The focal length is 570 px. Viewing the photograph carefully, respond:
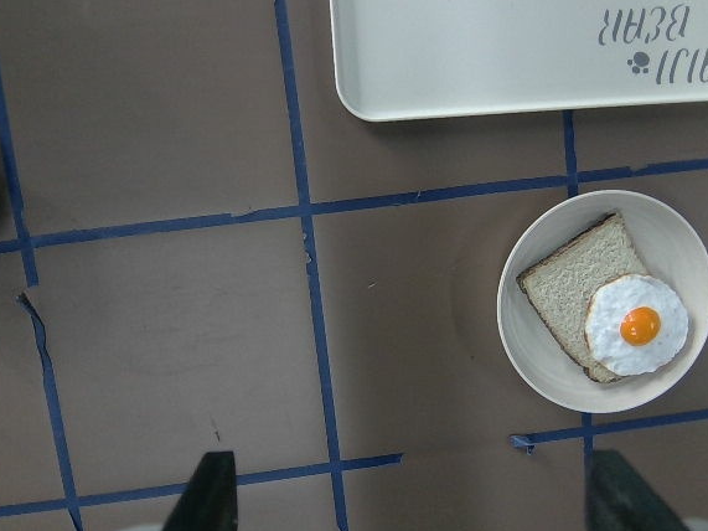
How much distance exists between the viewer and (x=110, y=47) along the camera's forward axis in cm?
48.2

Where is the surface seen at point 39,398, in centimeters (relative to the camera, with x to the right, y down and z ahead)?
(-28.0, 11.8, 51.5)

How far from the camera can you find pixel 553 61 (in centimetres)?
50.0

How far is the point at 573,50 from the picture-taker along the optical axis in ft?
1.639

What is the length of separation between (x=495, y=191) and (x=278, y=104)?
20.6 centimetres

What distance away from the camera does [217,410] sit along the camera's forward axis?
525 mm

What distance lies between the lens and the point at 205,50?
1.593 feet

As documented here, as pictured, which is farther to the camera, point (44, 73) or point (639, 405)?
point (639, 405)

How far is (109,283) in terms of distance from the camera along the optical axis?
0.506 metres

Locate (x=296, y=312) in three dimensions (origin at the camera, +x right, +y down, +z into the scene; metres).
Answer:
(-0.051, 0.042, 0.517)

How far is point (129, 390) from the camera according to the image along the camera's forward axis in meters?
0.518

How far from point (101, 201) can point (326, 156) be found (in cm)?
19.8

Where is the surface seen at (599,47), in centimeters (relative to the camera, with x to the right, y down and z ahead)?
(21.6, -19.2, 50.1)

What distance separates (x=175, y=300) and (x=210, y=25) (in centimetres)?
23.8

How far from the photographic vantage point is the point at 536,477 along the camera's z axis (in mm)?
549

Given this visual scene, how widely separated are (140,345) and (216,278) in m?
0.090

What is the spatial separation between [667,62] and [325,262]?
0.353 m

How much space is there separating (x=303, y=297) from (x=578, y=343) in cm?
24.9

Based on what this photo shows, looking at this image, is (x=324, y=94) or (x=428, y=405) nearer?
(x=324, y=94)

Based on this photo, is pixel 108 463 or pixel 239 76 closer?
pixel 239 76

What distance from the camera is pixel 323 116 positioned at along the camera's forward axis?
0.497m
